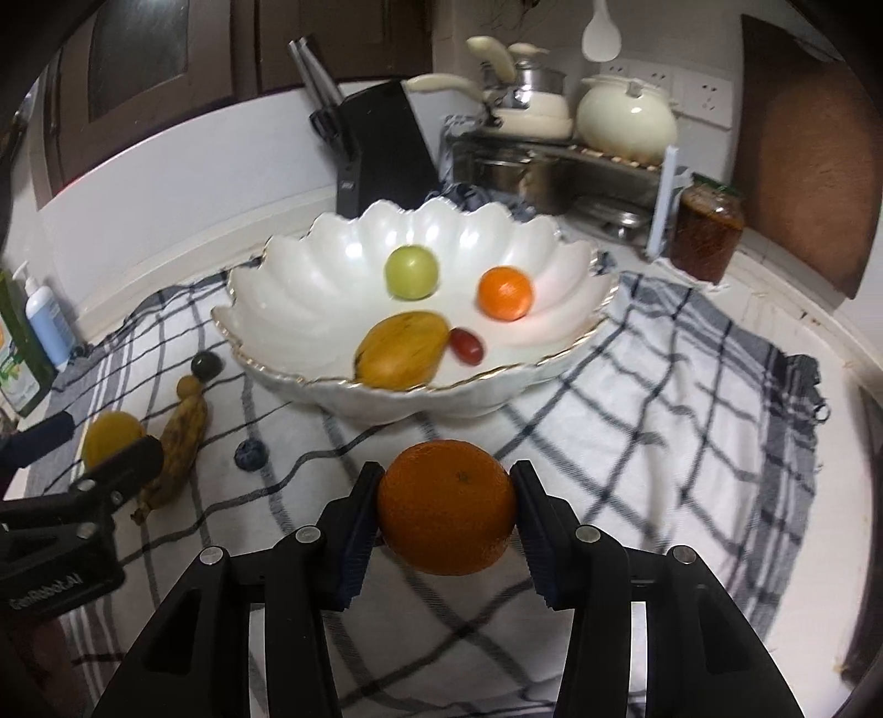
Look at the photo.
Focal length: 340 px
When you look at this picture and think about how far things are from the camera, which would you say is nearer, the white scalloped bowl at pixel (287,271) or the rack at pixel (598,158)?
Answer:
The white scalloped bowl.
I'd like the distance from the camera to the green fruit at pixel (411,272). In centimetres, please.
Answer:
Around 26.9 centimetres.
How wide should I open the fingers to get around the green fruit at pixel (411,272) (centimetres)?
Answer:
Around 4.7 centimetres.
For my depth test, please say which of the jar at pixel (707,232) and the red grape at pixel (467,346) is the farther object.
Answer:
The jar.
